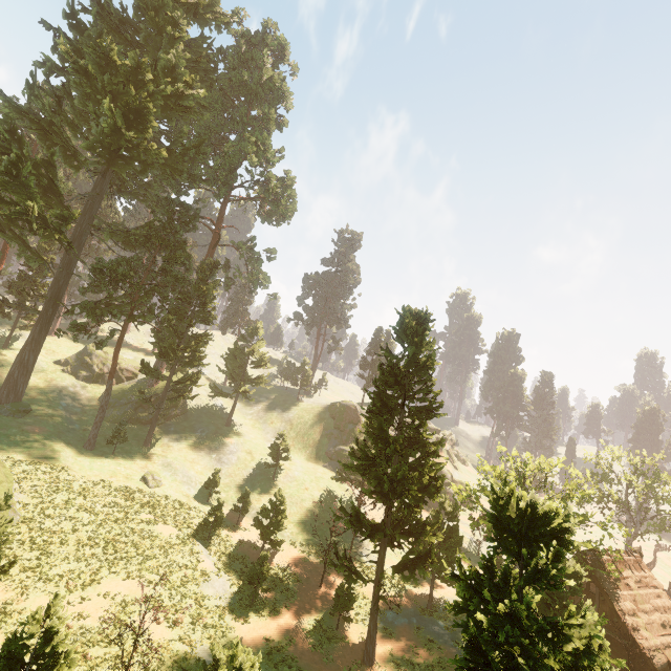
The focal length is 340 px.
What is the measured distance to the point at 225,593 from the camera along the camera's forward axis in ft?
81.3

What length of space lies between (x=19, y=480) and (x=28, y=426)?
32.6 feet

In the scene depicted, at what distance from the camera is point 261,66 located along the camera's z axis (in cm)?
4834

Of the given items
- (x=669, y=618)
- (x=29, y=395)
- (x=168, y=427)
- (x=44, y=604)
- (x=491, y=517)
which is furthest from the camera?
(x=168, y=427)

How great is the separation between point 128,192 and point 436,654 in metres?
54.8

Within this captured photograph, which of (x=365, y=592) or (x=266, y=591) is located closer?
(x=266, y=591)

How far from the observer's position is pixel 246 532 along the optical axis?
33.6 m

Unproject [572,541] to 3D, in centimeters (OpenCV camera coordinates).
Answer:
(826, 716, 1166)

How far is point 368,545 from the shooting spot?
36469 millimetres

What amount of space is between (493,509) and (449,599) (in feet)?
77.8

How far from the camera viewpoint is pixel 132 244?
40875 millimetres

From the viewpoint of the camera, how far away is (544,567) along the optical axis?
10.7 meters

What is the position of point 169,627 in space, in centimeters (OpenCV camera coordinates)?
(-999, 1756, 2017)

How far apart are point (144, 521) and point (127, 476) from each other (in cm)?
701

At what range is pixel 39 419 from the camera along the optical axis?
35.7 m

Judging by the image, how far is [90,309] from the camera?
34750 millimetres

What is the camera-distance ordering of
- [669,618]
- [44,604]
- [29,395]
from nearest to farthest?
[44,604] < [669,618] < [29,395]

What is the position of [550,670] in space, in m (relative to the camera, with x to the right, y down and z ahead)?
(6.15, 9.56, 9.58)

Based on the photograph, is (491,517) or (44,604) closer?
(491,517)

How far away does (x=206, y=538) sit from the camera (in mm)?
29688

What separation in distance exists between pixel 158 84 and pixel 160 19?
769 centimetres

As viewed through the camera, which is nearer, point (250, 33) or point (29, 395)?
point (29, 395)

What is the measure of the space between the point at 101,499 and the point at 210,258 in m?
29.5
